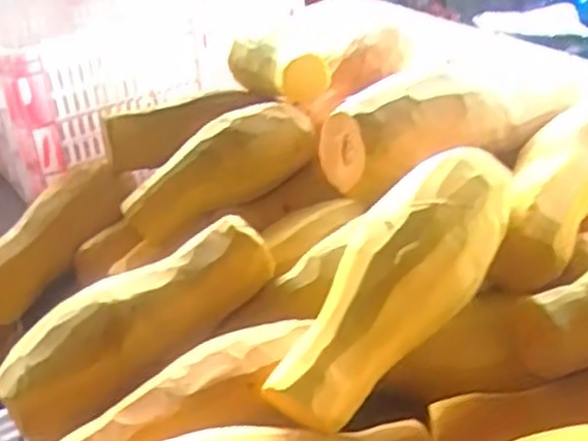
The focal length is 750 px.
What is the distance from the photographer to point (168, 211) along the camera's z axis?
939 mm

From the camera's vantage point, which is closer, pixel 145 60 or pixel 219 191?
pixel 219 191

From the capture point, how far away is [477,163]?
662 millimetres

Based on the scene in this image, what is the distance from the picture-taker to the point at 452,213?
633 mm

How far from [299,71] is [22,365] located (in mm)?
503

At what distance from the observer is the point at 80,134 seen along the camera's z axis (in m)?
1.122

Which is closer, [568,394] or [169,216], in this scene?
[568,394]

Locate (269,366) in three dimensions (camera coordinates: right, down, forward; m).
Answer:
(-0.023, 0.133, 0.675)

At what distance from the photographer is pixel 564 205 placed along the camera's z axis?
2.376 feet

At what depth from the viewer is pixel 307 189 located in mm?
980

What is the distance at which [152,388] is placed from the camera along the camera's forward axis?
68.9cm

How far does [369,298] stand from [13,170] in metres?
0.847

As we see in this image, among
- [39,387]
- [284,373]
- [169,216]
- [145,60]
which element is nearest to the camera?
[284,373]

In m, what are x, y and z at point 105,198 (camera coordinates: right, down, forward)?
(-0.263, -0.030, 1.037)

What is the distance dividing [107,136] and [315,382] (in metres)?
0.594

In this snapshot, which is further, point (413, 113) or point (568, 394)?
point (413, 113)

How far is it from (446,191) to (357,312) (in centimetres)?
12.6

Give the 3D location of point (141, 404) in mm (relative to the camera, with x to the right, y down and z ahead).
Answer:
(-142, 170, 672)

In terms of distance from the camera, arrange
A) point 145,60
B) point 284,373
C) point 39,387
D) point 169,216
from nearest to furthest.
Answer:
point 284,373, point 39,387, point 169,216, point 145,60

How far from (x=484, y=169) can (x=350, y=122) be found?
0.626 ft

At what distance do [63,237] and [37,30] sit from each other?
0.479 metres

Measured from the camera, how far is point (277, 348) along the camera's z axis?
0.690 meters

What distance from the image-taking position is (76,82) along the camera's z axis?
1.088 meters
